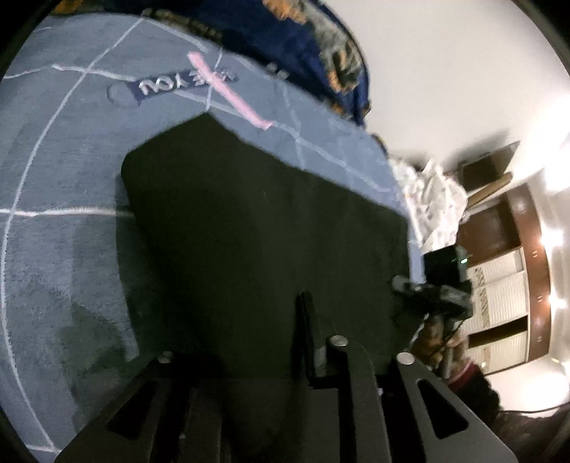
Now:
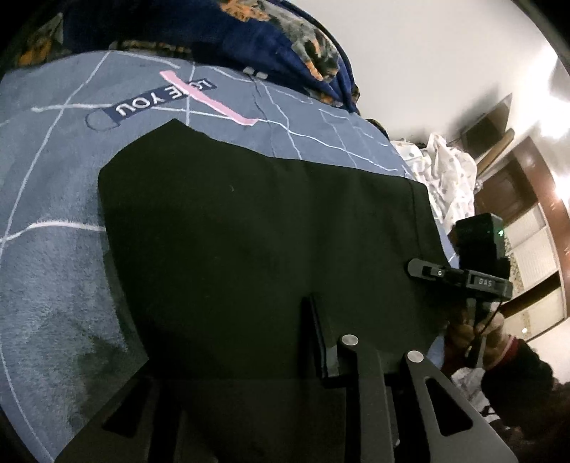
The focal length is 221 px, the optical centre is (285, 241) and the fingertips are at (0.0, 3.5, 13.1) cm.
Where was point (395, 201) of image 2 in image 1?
[382, 223]
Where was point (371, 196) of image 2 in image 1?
[362, 214]
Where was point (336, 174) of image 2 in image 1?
[334, 188]
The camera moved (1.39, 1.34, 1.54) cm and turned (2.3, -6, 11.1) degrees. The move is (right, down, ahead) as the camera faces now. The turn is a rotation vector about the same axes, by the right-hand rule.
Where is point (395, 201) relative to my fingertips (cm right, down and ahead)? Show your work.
Same point in image 1: (382, 223)
Lens distortion: too large to triangulate
Depth: about 20.2 cm
Right of the camera: about 11.3 cm
Down from the camera: about -4.1 cm
From the fingertips = (right, down, depth) - fingertips = (11.3, -4.1, 20.2) - (0.0, 3.5, 13.1) = (11.3, -7.6, 7.1) cm
Between the fingers? no
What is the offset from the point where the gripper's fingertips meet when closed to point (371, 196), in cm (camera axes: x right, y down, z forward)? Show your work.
Same point in image 1: (362, 214)
Lens distortion: too large to triangulate
Depth: about 18.9 cm
Right of the camera: about 7.9 cm
Down from the camera: about -4.1 cm
From the fingertips = (right, down, depth) - fingertips = (7.9, -4.1, 18.9) - (0.0, 3.5, 13.1) = (7.9, -7.6, 5.8) cm
Between the fingers? no
